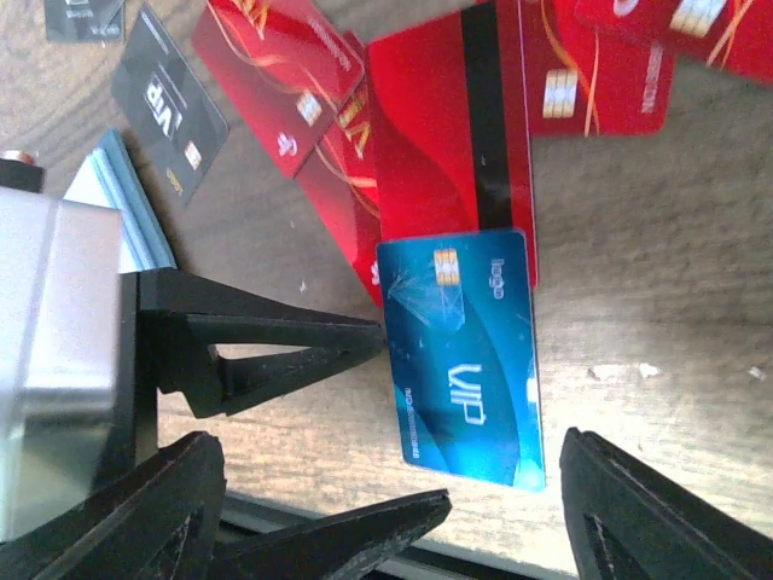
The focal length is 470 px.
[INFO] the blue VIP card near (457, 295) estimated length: 0.085 metres
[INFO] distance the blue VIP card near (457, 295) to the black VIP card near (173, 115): 0.167 metres
